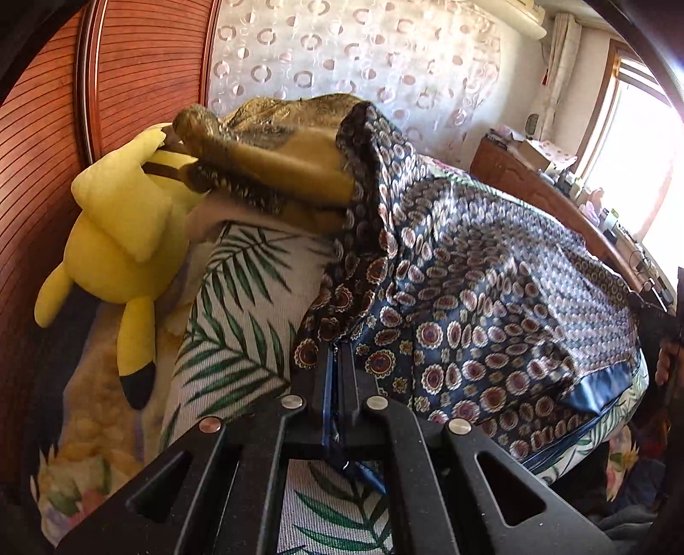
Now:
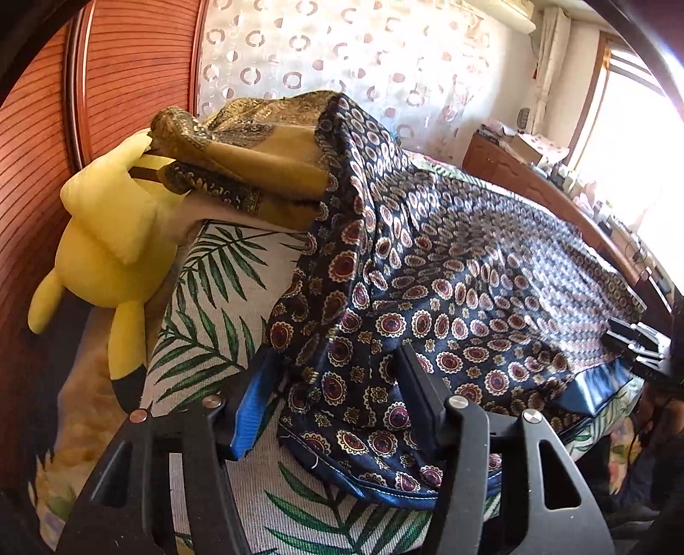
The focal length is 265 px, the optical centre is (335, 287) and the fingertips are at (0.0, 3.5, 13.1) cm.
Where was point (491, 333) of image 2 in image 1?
[508, 338]
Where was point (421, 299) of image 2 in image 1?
[453, 310]
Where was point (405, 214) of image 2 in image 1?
[429, 227]
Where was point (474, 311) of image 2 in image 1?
[490, 319]
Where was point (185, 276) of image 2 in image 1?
[209, 278]
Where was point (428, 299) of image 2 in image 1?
[458, 310]
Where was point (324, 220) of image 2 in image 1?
[350, 229]
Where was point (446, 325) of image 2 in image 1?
[469, 334]
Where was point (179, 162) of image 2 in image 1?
[202, 162]
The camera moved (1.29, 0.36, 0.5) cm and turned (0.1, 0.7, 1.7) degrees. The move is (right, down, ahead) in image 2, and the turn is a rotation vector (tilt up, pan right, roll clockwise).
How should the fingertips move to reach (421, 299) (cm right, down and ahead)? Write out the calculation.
Match in image 1: (453, 310)
Lens distortion: too large to triangulate
Depth by eye ≈ 13.7 cm
Right of the camera ≈ 4.6 cm
Down from the camera ≈ 0.6 cm
Offset = (right, down, depth) - fingertips = (4.6, 0.6, 13.7) - (0.0, 3.5, 13.1) = (4.6, -2.9, 0.6) cm
Is that point where the fingertips would close? no
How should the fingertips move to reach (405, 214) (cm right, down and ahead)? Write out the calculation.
Match in image 1: (429, 227)
Lens distortion: too large to triangulate
Depth by eye ≈ 19.9 cm
Right of the camera ≈ 5.6 cm
Down from the camera ≈ -5.8 cm
Offset = (right, down, depth) - fingertips = (5.6, -5.8, 19.9) - (0.0, 3.5, 13.1) = (5.6, -9.3, 6.8) cm
Is that point where the fingertips would close? no
